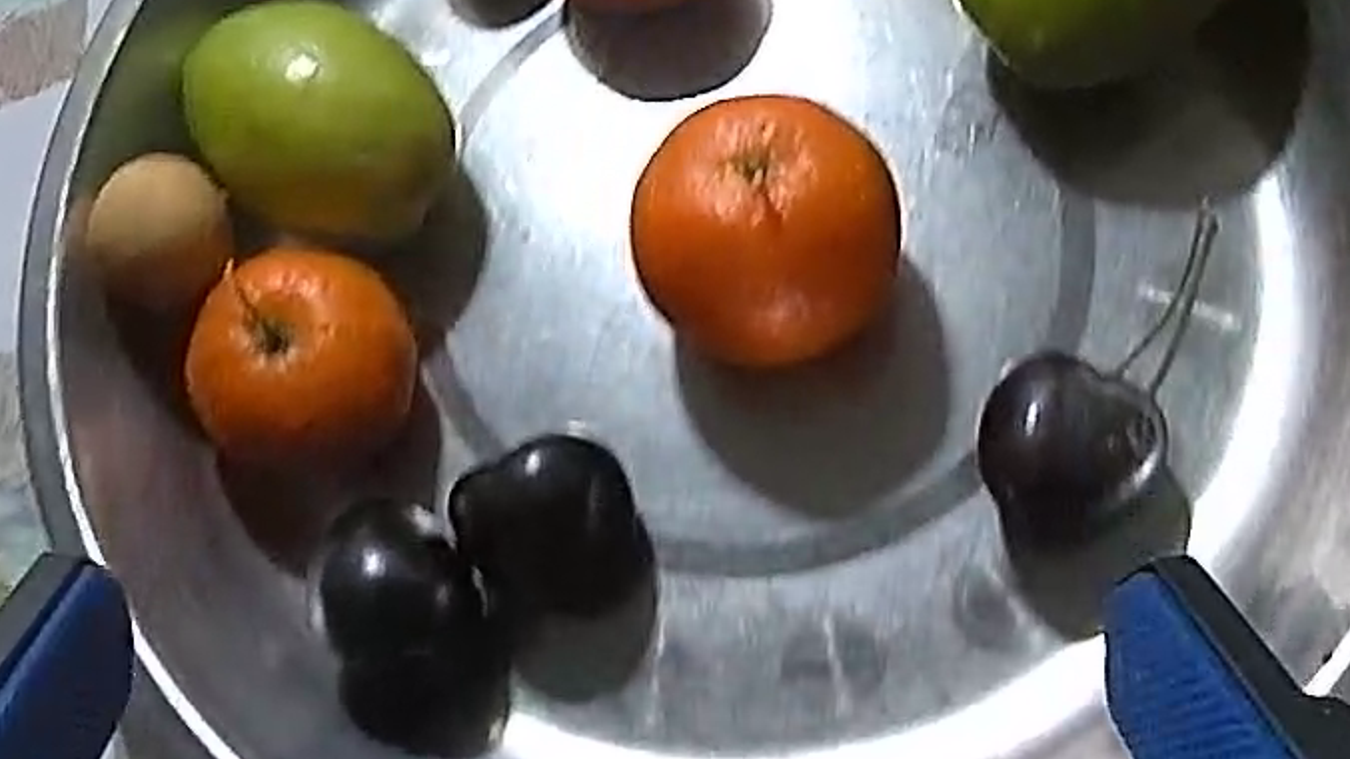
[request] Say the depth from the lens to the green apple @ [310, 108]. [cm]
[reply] 19.2 centimetres
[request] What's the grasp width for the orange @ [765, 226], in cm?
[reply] 3.8 centimetres
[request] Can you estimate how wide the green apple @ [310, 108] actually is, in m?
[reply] 0.036 metres
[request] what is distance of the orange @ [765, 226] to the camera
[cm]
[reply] 16.4 centimetres
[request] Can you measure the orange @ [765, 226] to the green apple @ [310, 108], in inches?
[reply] 3.0 inches
